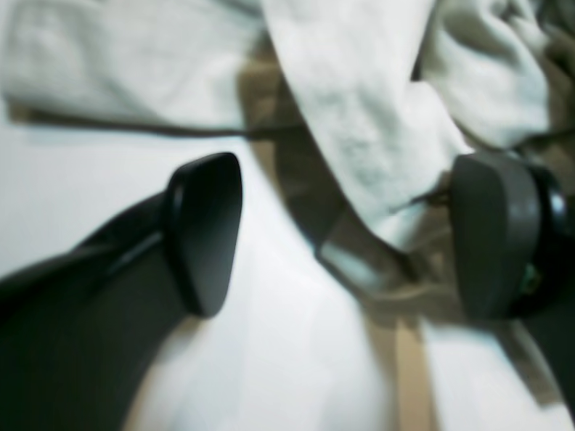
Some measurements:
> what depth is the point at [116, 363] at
approx. 7 cm
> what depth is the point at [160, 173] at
approx. 15 cm
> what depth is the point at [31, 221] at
approx. 15 cm
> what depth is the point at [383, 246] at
approx. 14 cm
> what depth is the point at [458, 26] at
approx. 13 cm
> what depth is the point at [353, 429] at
approx. 13 cm
